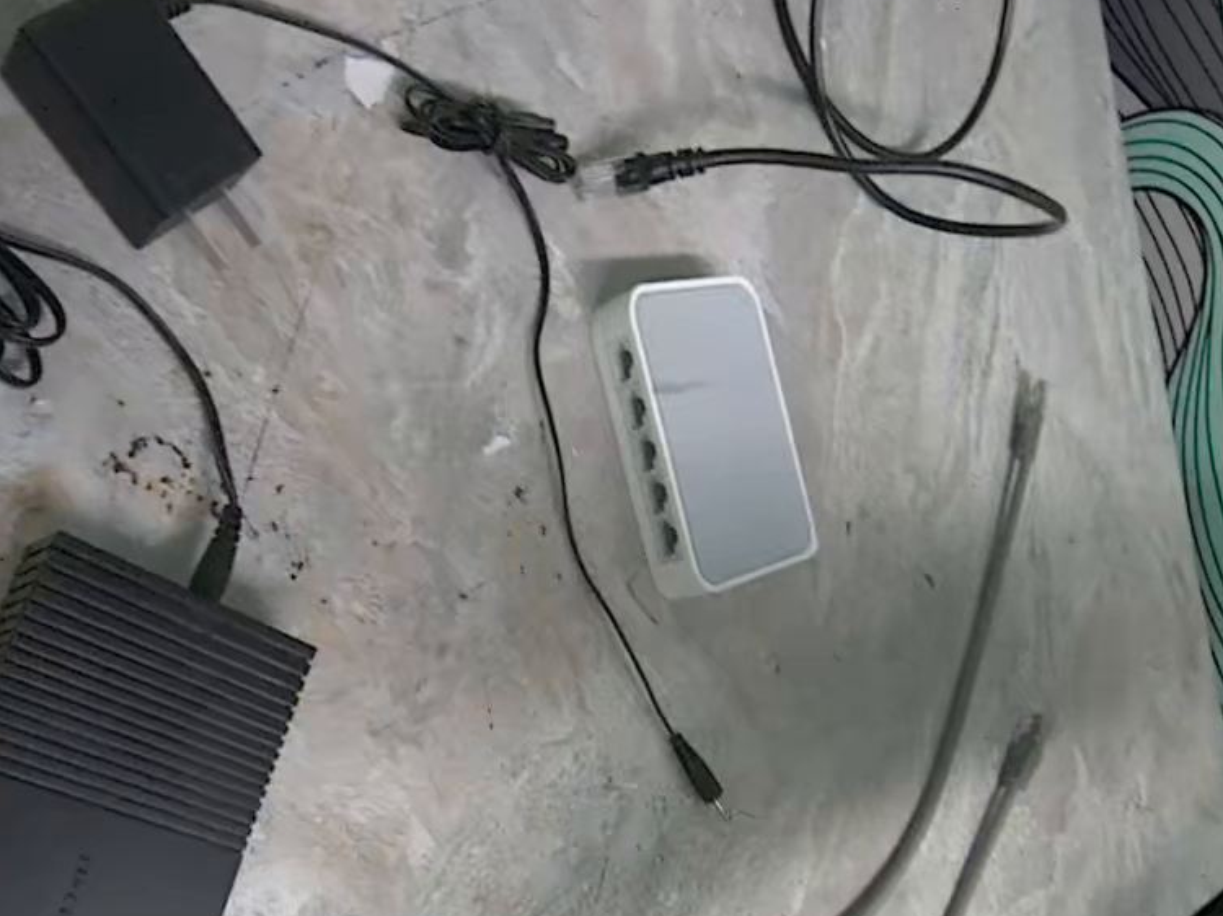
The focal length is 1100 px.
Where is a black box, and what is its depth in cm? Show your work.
Location: (106, 75)
Edge pixels: (60, 152), (193, 58)
Size in the image = sqrt((193 - 60)^2 + (152 - 58)^2) = 163 px
Real size: about 3.9 cm
Depth = focal length * real size / size in the image = 1100 * 3.9 / 163 = 26.3 cm
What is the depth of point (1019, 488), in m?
0.575
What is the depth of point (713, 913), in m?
0.397
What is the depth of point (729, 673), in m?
0.418
